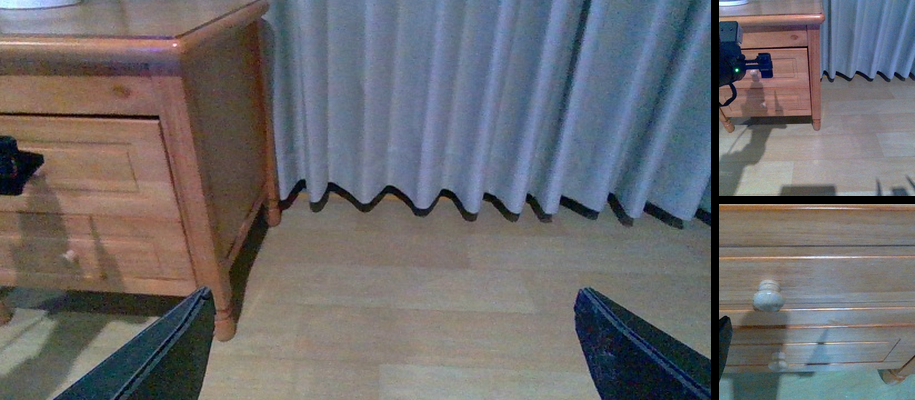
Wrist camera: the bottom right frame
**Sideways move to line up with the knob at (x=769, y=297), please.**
left: 0.031 m

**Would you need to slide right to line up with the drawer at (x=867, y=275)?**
yes

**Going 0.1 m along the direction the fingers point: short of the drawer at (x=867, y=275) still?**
no

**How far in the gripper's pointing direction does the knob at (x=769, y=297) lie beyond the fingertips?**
0.048 m

